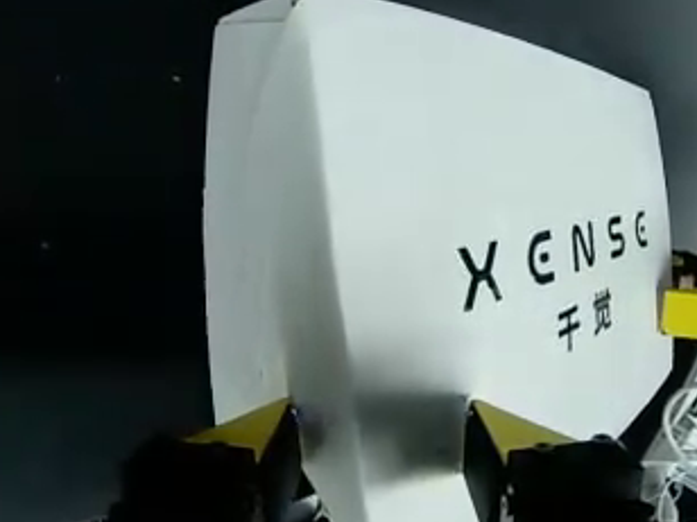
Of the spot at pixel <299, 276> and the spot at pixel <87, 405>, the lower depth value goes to the spot at pixel <299, 276>.
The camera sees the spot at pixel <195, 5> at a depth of 10.9 centimetres.
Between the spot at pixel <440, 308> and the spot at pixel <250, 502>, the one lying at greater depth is the spot at pixel <440, 308>.
